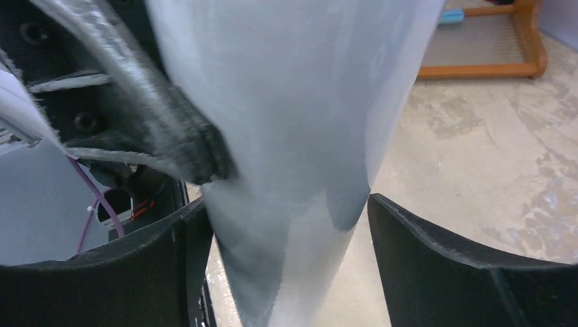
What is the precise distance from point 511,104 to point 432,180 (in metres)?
0.19

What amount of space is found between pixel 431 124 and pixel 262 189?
18.43 inches

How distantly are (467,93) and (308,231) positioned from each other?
0.51m

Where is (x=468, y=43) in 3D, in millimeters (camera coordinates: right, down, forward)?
(335, -224, 550)

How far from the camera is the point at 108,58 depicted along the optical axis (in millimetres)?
67

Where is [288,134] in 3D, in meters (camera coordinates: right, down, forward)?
(0.000, -0.006, 0.066)

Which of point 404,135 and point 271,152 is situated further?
point 404,135

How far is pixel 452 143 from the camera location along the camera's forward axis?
450 millimetres

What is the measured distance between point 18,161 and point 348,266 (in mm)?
706

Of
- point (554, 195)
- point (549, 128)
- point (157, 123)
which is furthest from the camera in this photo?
point (549, 128)

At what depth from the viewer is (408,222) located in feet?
0.33

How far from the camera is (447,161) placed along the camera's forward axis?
43.5 cm

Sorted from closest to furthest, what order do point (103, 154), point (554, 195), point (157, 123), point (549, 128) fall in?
1. point (157, 123)
2. point (103, 154)
3. point (554, 195)
4. point (549, 128)

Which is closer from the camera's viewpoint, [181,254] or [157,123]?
[157,123]

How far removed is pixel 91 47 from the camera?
0.225ft

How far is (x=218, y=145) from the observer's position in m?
0.07

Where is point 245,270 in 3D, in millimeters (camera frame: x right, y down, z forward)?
(-18, 43, 120)

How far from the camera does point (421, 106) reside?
0.50 metres

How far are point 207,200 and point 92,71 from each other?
52 millimetres

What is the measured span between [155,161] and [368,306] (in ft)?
1.15

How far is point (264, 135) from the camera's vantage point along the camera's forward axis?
0.217ft

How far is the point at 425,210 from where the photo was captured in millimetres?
403

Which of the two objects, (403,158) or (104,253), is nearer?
(104,253)
